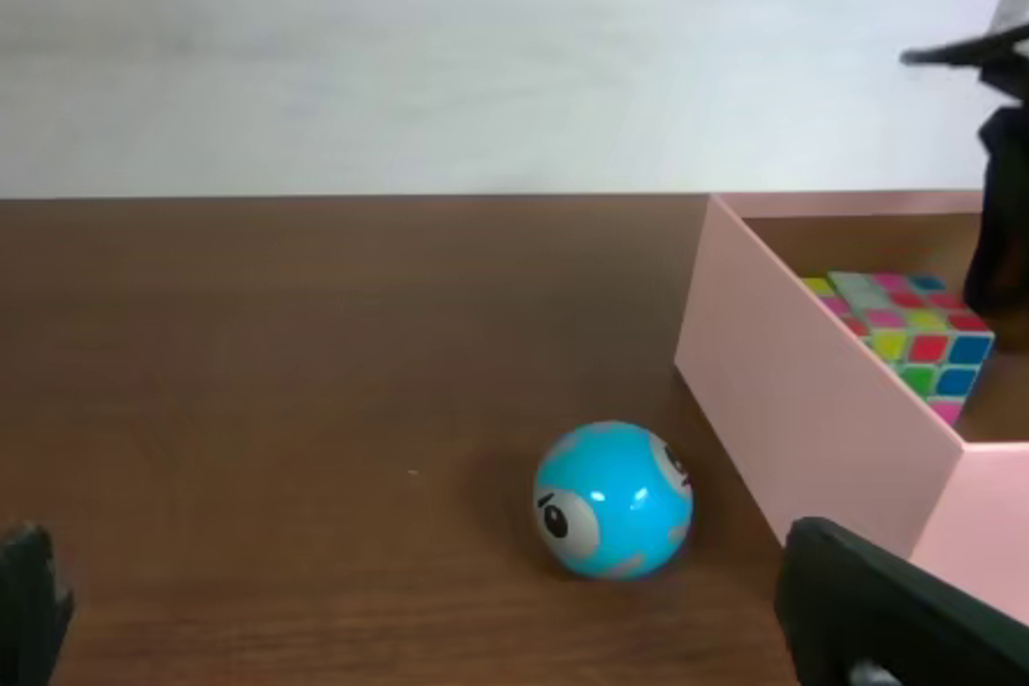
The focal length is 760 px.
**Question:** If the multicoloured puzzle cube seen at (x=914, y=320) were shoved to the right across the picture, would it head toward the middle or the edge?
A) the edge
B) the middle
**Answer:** A

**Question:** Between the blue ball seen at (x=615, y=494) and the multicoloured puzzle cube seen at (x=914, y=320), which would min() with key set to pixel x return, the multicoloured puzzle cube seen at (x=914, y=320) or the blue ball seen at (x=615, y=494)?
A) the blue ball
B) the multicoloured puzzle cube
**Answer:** A

